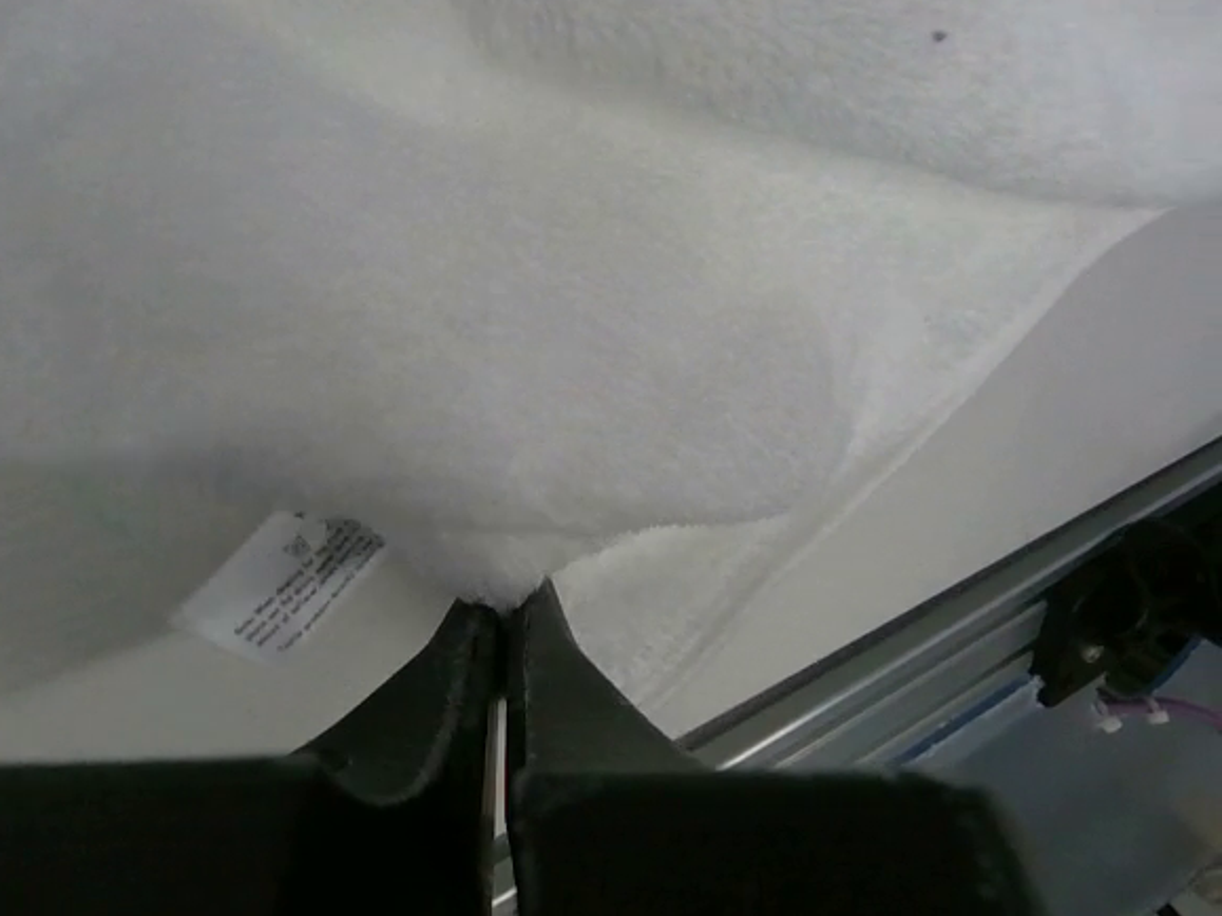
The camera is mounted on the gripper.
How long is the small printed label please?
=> My estimate is 1.3 inches.
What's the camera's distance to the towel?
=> Around 5.9 inches.
